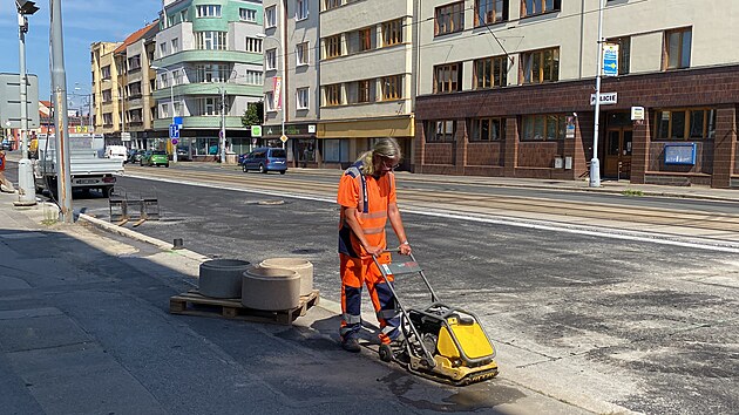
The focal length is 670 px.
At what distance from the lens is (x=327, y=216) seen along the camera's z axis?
1598 centimetres

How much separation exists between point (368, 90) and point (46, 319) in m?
40.1

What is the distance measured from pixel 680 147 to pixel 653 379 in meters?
25.0

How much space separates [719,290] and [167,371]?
20.5 feet

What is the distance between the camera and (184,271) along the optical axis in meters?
8.86

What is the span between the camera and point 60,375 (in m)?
4.78

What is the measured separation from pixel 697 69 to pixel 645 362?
24351 millimetres

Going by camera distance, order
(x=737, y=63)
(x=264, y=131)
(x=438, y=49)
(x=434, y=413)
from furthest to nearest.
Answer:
(x=264, y=131) > (x=438, y=49) > (x=737, y=63) > (x=434, y=413)

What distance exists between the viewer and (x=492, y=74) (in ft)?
117

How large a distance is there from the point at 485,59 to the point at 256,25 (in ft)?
138

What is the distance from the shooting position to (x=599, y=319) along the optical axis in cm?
652

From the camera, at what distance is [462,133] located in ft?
124

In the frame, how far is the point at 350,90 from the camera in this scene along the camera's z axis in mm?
47219

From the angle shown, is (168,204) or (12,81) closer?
(12,81)

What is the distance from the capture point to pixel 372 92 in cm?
4497

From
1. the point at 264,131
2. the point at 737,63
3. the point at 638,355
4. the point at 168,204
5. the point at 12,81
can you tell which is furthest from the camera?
the point at 264,131

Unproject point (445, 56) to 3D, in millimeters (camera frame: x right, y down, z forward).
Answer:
(4344, -8655, 38656)

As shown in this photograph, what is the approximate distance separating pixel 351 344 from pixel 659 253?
22.2ft

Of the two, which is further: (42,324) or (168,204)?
(168,204)

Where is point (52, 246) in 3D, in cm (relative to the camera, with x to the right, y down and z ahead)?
(-518, 64, 1100)

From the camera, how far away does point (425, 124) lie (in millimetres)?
40844

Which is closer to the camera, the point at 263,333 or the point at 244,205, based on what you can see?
the point at 263,333

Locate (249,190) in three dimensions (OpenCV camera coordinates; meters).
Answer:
(-4.34, -0.61, 24.28)
